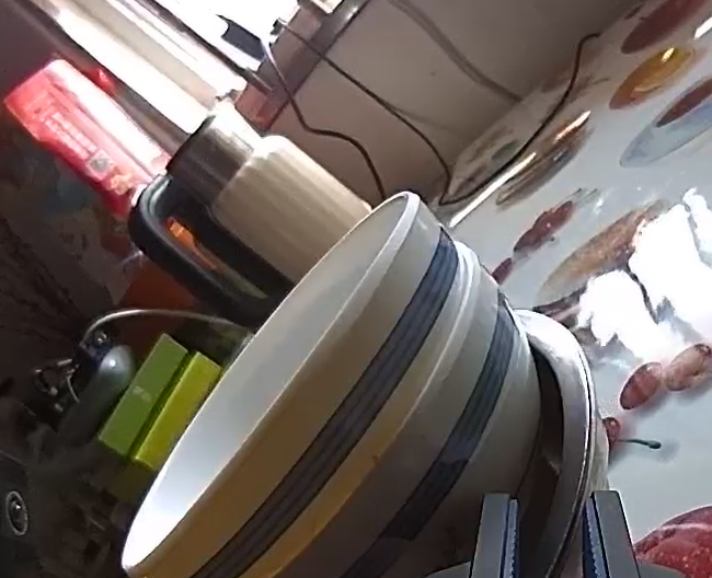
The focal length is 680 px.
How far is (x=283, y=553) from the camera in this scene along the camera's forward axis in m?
0.11

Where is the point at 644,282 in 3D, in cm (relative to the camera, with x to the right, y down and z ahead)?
(11.7, -0.3, 25.6)

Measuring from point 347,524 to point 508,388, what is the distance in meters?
0.04

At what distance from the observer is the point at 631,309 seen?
0.25 metres

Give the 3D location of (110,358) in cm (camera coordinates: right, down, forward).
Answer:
(-30.1, 7.7, 77.3)

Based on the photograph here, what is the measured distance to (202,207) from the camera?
61.0 centimetres

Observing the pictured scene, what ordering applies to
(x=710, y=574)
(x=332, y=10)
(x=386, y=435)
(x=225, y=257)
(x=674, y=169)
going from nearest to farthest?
(x=386, y=435) → (x=710, y=574) → (x=674, y=169) → (x=225, y=257) → (x=332, y=10)

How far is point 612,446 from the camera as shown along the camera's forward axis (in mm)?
210

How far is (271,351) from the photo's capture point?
0.21 metres

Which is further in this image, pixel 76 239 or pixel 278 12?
pixel 76 239

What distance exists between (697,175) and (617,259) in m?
0.05

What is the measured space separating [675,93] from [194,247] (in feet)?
1.42

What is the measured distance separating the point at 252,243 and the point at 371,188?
260 mm

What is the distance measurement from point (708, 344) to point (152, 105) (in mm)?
887

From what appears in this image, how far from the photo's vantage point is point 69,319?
1.11 metres

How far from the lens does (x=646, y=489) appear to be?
181mm

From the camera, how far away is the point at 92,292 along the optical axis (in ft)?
3.47

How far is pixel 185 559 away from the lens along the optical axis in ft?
0.36

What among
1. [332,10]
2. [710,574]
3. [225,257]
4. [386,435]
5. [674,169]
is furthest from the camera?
[332,10]

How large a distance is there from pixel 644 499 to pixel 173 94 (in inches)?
37.28

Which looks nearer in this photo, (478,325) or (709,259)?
(478,325)

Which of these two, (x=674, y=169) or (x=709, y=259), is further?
(x=674, y=169)

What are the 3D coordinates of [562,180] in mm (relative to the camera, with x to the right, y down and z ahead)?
(132, -72, 418)
